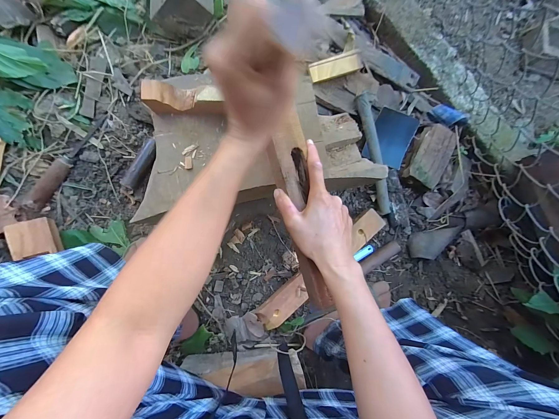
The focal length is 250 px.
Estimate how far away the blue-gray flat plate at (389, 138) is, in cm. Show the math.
Opposite edges: (406, 114), (384, 164)
Actual size ~ 13.2 cm
Size in pixels = sqrt((406 - 384)**2 + (164 - 114)**2) = 55 px
Distance = focal length * actual size / size in pixels = 250 * 13.2 / 55 = 60.0 cm
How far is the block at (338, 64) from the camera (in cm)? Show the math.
Opposite edges: (309, 74), (360, 58)
Actual size ~ 11.9 cm
Size in pixels = sqrt((360 - 309)**2 + (74 - 58)**2) = 53 px
Distance = focal length * actual size / size in pixels = 250 * 11.9 / 53 = 56.1 cm
